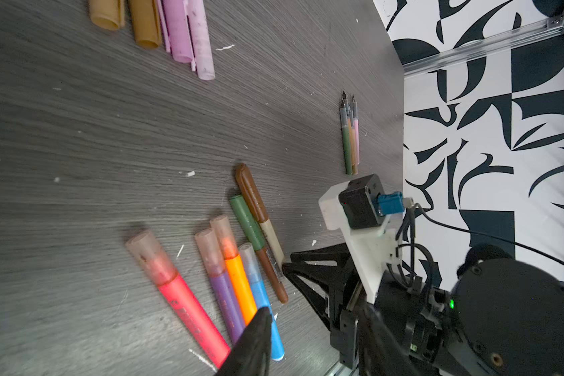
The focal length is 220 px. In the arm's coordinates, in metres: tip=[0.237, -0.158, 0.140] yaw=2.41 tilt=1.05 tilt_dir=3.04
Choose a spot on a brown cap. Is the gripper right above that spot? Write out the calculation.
Brown cap: pixel (243, 174)
Going straight down, the gripper lands at: (175, 274)
Gap right in the picture: about 0.057 m
Gap up in the picture: about 0.076 m
Picture right, in the arm's axes = (cos(yaw), sin(yaw)) = (cos(2.41), sin(2.41)) = (-0.744, 0.668)
Picture up, in the arm's axes = (-sin(yaw), cos(yaw)) = (-0.668, -0.744)
Move = gap right * picture right + gap up * picture up = 0.057 * (-0.744, 0.668) + 0.076 * (-0.668, -0.744) = (-0.093, -0.018) m
New position = tip + move = (0.237, -0.158) + (-0.093, -0.018) = (0.144, -0.176) m
Distance to move = sqrt((-0.093)^2 + (-0.018)^2) = 0.095 m
Lined up (within 0.02 m)? 0.095 >= 0.02, so no
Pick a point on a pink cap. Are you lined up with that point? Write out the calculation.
Pink cap: pixel (143, 246)
Going straight down, the gripper lands at: (175, 274)
Gap right in the picture: about -0.021 m
Gap up in the picture: about 0.022 m
Picture right, in the arm's axes = (cos(yaw), sin(yaw)) = (cos(2.41), sin(2.41)) = (-0.744, 0.668)
Picture up, in the arm's axes = (-sin(yaw), cos(yaw)) = (-0.668, -0.744)
Move = gap right * picture right + gap up * picture up = -0.021 * (-0.744, 0.668) + 0.022 * (-0.668, -0.744) = (0.001, -0.030) m
New position = tip + move = (0.237, -0.158) + (0.001, -0.030) = (0.238, -0.188) m
Distance to move = sqrt(0.001^2 + (-0.030)^2) = 0.030 m
Lined up (within 0.02 m)? 0.030 >= 0.02, so no
